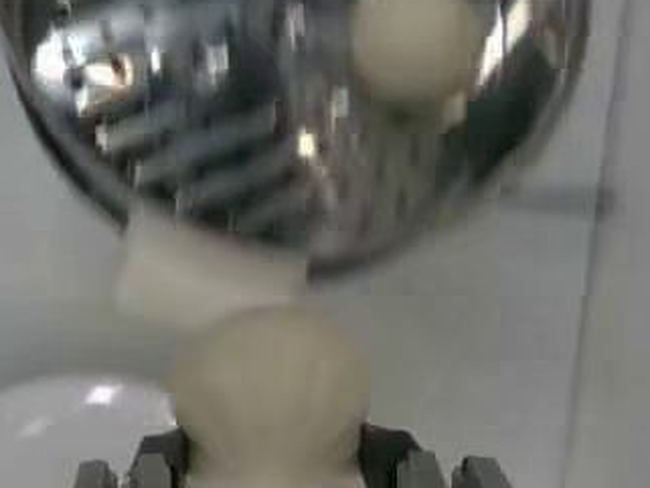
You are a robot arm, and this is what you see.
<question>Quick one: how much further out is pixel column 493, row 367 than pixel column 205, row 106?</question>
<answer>Approximately 0.176 meters</answer>
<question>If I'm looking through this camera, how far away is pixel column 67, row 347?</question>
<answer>Approximately 0.462 meters</answer>
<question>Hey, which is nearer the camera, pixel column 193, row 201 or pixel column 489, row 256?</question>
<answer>Pixel column 193, row 201</answer>
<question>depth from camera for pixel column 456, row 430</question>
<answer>Approximately 0.528 meters</answer>
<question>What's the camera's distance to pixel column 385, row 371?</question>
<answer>Approximately 0.522 meters</answer>
